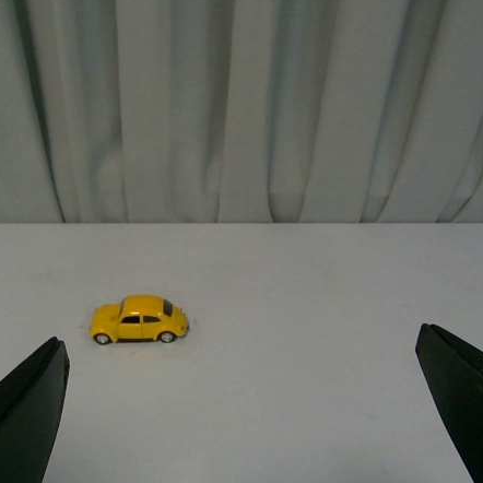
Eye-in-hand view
I need to line up with the yellow beetle toy at [140, 320]. How far sideways, in centimeters? Number only. Count left as positive.
Answer:
5.6
What depth does the camera see the yellow beetle toy at [140, 320] at, in centimeters? Number only.
Answer:
43.0
